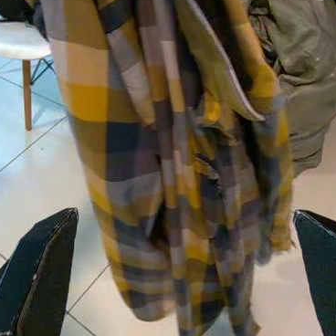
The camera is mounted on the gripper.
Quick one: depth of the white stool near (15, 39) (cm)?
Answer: 98.9
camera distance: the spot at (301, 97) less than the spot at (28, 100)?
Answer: yep
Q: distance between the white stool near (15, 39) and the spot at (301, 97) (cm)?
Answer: 76.4
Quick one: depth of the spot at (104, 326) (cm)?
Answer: 89.7
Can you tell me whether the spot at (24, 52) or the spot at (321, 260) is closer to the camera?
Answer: spot at (321, 260)
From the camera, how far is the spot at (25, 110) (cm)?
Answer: 135.6
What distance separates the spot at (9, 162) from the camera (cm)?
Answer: 130.9
